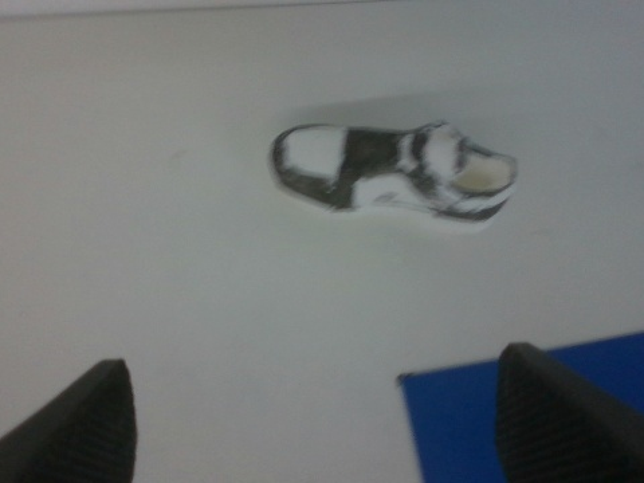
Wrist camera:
Query: the spot at pixel (252, 197) further than 30 cm from cam
True or false?
Result: true
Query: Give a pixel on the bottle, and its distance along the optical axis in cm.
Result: I don't see any bottle in this image.
Query: Find a shoe. Give the pixel, then the depth in cm.
Result: (395, 171), 38.7 cm
